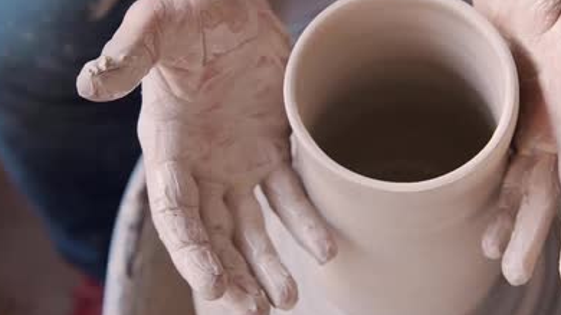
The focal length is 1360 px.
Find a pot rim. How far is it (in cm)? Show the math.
Position in the image: (462, 13)
Edges: (284, 97), (517, 76)
Size in pixels = √((517 - 284)² + (97 - 76)²) = 234 px
Actual size ≈ 10.7 cm
Distance = focal length × actual size / size in pixels = 1360 × 10.7 / 234 = 62.2 cm
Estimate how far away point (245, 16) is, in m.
0.698
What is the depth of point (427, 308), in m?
0.702
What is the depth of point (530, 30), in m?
0.675
